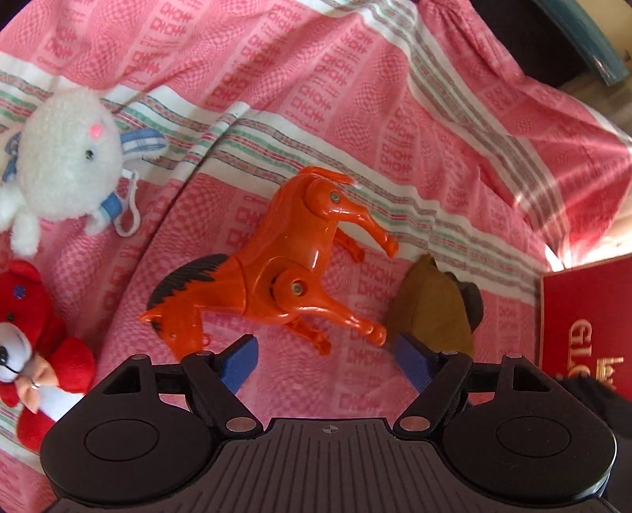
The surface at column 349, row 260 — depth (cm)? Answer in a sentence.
The surface at column 349, row 260 is at a depth of 23.8 centimeters.

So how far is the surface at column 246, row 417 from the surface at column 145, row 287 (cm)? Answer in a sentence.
Measured point to point, the surface at column 246, row 417 and the surface at column 145, row 287 are 14.0 centimeters apart.

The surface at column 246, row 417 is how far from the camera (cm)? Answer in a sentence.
The estimated depth of the surface at column 246, row 417 from the camera is 6.0 centimeters.

